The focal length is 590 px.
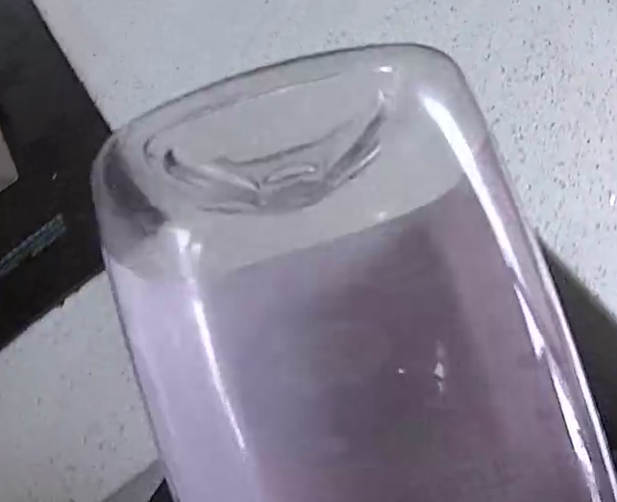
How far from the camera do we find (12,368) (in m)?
0.266

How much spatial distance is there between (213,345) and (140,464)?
19.0 cm

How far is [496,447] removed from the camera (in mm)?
74

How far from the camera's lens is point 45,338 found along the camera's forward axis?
0.893 feet

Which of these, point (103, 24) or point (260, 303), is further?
point (103, 24)

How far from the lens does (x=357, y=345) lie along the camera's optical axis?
0.254 feet

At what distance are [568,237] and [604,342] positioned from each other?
0.056m

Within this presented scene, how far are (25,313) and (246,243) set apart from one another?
0.793 feet

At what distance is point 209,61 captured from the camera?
35.1 cm

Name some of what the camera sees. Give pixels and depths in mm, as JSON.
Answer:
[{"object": "smooth bottle", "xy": [356, 403], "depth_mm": 76}]

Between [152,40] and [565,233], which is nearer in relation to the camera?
[565,233]

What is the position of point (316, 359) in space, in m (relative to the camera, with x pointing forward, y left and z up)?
(0.077, -0.001, -0.014)

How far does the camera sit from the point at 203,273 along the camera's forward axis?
0.265 ft

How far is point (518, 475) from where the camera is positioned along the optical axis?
7.3 cm

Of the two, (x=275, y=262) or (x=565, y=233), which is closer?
(x=275, y=262)

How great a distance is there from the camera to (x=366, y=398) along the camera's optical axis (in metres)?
0.076

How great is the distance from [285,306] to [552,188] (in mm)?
247

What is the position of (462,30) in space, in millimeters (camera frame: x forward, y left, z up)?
(349, -94, 142)
